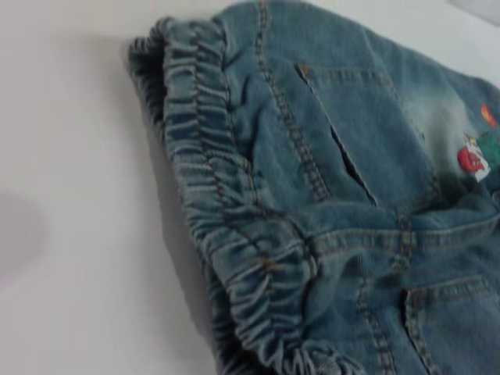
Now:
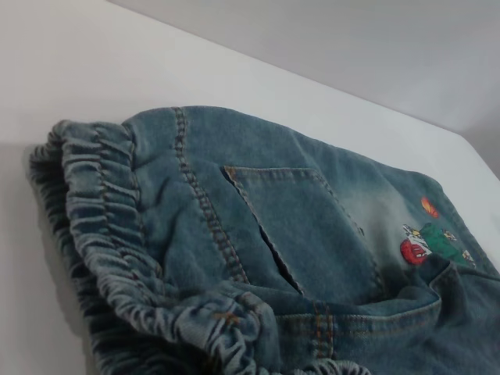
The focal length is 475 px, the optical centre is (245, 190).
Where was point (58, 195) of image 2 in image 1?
[156, 88]
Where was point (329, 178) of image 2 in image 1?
[394, 80]
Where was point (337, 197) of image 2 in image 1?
[402, 100]
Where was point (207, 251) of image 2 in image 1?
[284, 148]
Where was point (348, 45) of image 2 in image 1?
out of view
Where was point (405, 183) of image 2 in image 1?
[467, 89]
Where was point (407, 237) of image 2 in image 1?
[465, 144]
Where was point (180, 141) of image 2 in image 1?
[260, 38]
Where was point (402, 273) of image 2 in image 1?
[458, 179]
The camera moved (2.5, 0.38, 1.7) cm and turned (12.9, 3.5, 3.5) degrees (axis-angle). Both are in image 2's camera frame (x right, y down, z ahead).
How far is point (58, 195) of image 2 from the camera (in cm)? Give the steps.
Match in image 1: (156, 88)
Lens distortion: small
Corrected for the turn = (156, 88) rotated by (-12.9, -3.5, -3.5) degrees = (125, 202)
Parallax in x = 125 − 58 = 67 px
Pixels from centre = 125 − 245 = -120 px
Depth = (focal length × move right − pixels from centre × move ahead) / parallax = (475 × 2.5 − (-120) × 1.7) / 67 = (1187.5 − (-204)) / 67 = 1391.5 / 67 = 20.8 cm
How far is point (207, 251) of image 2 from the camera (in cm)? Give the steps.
Match in image 1: (284, 148)
Lens distortion: small
Corrected for the turn = (284, 148) rotated by (-12.9, -3.5, -3.5) degrees = (256, 254)
Parallax in x = 256 − 207 = 49 px
Pixels from centre = 256 − 245 = 11 px
Depth = (focal length × move right − pixels from centre × move ahead) / parallax = (475 × 2.5 − 11 × 1.7) / 49 = (1187.5 − 18.7) / 49 = 1168.8 / 49 = 23.9 cm
